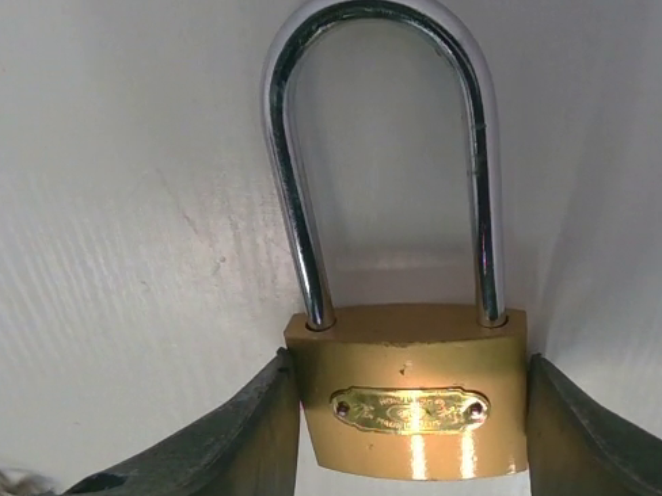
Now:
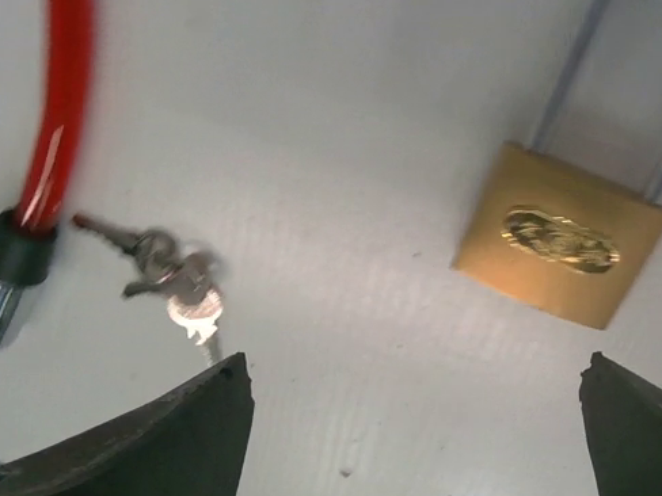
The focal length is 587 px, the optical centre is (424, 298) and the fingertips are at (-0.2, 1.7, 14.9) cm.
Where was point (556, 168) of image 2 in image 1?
[352, 338]
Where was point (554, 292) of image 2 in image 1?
[432, 461]
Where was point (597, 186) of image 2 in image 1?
[408, 340]
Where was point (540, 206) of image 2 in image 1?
[360, 384]
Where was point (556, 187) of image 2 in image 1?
[365, 358]
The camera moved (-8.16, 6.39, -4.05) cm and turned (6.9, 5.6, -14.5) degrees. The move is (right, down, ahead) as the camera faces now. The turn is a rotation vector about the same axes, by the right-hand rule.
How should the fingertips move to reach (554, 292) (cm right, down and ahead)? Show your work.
In image 1: (432, 461)
Lens distortion: small
Corrected for the turn = (432, 461) rotated by (-6.9, -5.6, 14.5) degrees = (322, 530)
Shift in y = 530 − 292 = 238 px
Pixels from centre = 530 − 298 = 232 px
Depth = (focal length × move down − pixels from centre × move ahead) ÷ shift = (587 × 6.39 − 232 × (-4.05)) ÷ 238 = (3750.93 − (-939.6)) ÷ 238 = 4690.53 ÷ 238 = 19.7 cm
Right of the camera = (x − centre x) × depth ÷ focal length = (554 − 424) × 19.7 ÷ 587 = 4.4 cm
Down from the camera = (y − centre y) × depth ÷ focal length = (292 − 298) × 19.7 ÷ 587 = -0.2 cm
From the fingertips = (right, down, depth) − fingertips = (4.4, -0.2, 19.7) − (-0.2, 1.7, 14.9) = (4.6, -1.9, 4.8) cm
Between the fingers? no
